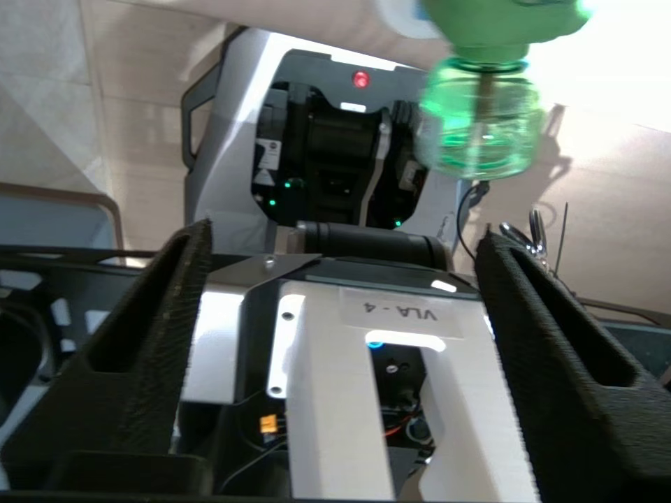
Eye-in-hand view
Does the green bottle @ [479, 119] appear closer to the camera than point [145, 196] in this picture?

yes

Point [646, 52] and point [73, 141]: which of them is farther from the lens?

point [73, 141]

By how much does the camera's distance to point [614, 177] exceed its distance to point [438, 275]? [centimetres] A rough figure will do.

74

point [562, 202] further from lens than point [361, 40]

yes

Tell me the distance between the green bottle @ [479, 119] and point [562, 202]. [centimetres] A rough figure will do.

118

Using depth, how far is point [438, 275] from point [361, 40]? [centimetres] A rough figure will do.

25

